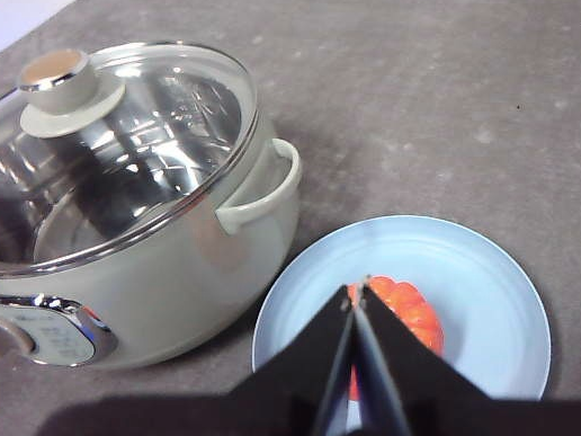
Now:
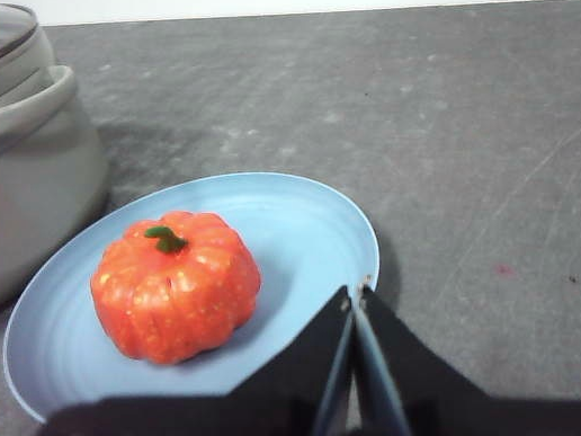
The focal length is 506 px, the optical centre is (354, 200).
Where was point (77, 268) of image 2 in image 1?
[287, 296]
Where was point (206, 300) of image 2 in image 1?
hidden
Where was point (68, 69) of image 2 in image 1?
[293, 149]
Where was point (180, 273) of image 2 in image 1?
hidden
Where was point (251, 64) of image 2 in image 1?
[397, 51]
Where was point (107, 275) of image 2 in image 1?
hidden
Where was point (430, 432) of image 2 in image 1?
on the gripper
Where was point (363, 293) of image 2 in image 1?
on the gripper
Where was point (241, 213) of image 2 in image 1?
[412, 251]
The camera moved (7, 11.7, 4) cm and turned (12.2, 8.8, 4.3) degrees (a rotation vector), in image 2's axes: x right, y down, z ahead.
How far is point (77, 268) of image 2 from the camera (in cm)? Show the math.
Match in image 1: (287, 296)
Lens distortion: small
Corrected for the turn = (287, 296) rotated by (-12.2, -8.8, -4.3) degrees = (210, 428)
Shift in y = 428 - 268 = 160 px
Pixels from centre = 428 - 200 = 228 px
Depth = (focal length * move down - pixels from centre * move ahead) / shift = (506 * 11.7 - 228 * 4) / 160 = (5920.2 - 912) / 160 = 5008.2 / 160 = 31.3 cm
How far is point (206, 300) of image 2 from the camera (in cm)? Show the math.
Match in image 1: hidden, so can't triangulate
Depth by eye ~ 24.0 cm
